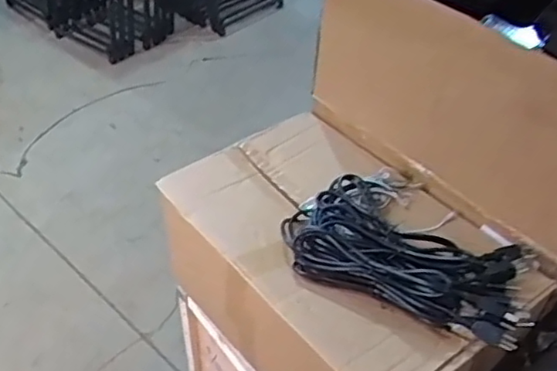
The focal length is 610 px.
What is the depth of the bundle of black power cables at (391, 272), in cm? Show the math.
Opposite edges: (280, 228), (533, 323)
Physical span ≈ 38.9 cm
Span in the image = √((533 - 280)² + (323 - 228)²) = 270 px
Depth = focal length × physical span / span in the image = 610 × 38.9 / 270 = 87.9 cm
